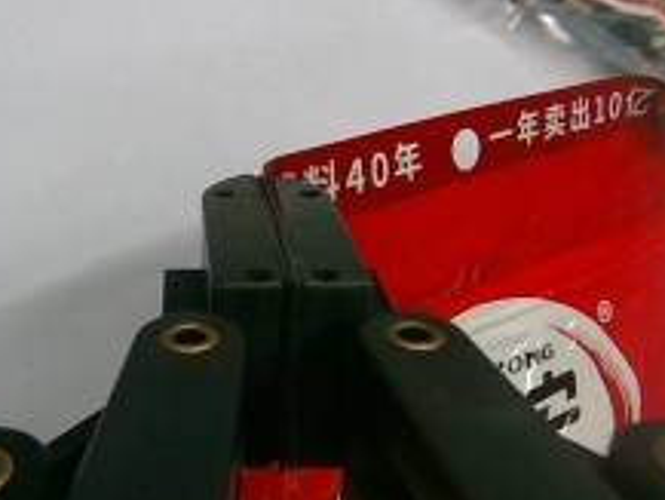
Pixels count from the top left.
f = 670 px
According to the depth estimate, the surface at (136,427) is 6.0 centimetres from the camera.
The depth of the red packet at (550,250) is 15.9 centimetres.
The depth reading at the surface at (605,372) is 16.1 centimetres.
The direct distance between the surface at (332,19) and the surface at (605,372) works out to 16.1 centimetres.
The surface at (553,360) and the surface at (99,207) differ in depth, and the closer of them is the surface at (553,360).
